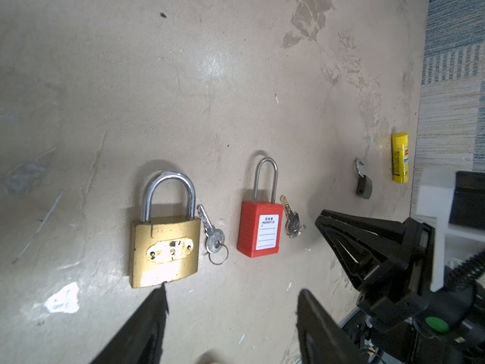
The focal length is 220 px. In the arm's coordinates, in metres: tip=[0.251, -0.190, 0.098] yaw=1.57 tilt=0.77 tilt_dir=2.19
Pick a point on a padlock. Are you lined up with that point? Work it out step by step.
Padlock: pixel (165, 237)
Where the gripper would land, going straight down: (166, 255)
Gap right in the picture ≈ -0.001 m
Gap up in the picture ≈ 0.011 m
Picture right, in the arm's axes = (cos(yaw), sin(yaw)) = (cos(1.57), sin(1.57)) = (0.001, 1.000)
Picture up, in the arm's axes = (-sin(yaw), cos(yaw)) = (-1.000, 0.001)
Move = gap right × picture right + gap up × picture up = -0.001 × (0.001, 1.000) + 0.011 × (-1.000, 0.001) = (-0.011, -0.001) m
Target = tip + move = (0.251, -0.190) + (-0.011, -0.001) = (0.240, -0.191) m
Distance to move = √((-0.011)² + (-0.001)²) = 0.011 m
Lined up (within 0.02 m)? 0.011 < 0.02, so yes
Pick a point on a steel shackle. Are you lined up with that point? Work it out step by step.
Steel shackle: pixel (163, 176)
Where the gripper would land, going straight down: (166, 255)
Gap right in the picture ≈ 0.000 m
Gap up in the picture ≈ 0.049 m
Picture right, in the arm's axes = (cos(yaw), sin(yaw)) = (cos(1.57), sin(1.57)) = (0.001, 1.000)
Picture up, in the arm's axes = (-sin(yaw), cos(yaw)) = (-1.000, 0.001)
Move = gap right × picture right + gap up × picture up = 0.000 × (0.001, 1.000) + 0.049 × (-1.000, 0.001) = (-0.049, 0.000) m
Target = tip + move = (0.251, -0.190) + (-0.049, 0.000) = (0.202, -0.190) m
Distance to move = √((-0.049)² + 0.000²) = 0.049 m
Lined up (within 0.02 m)? 0.049 ≥ 0.02, so no
